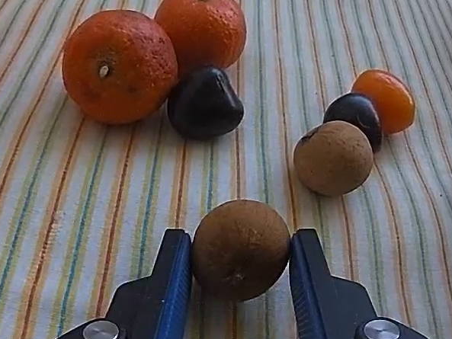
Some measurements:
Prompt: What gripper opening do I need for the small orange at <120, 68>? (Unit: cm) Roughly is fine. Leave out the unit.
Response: 4

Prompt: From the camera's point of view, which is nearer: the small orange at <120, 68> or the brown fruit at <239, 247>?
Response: brown fruit

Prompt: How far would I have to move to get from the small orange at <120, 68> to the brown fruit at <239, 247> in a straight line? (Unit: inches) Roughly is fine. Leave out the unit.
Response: 3

